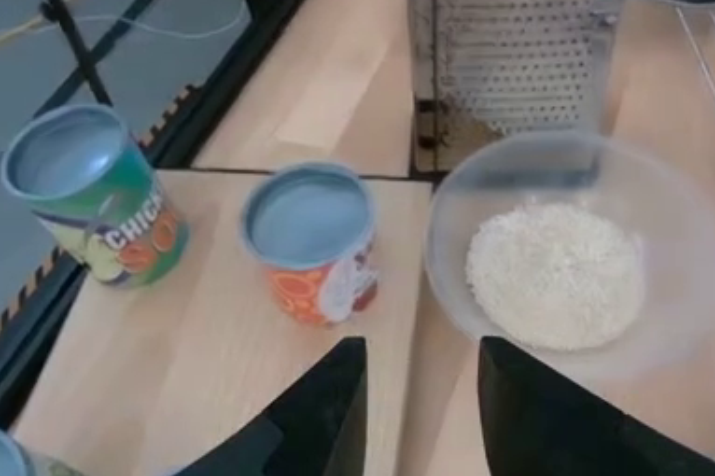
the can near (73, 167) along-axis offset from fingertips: 20.7 cm.
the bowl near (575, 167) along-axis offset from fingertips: 27.7 cm.
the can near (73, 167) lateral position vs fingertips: Left by 15.9 cm.
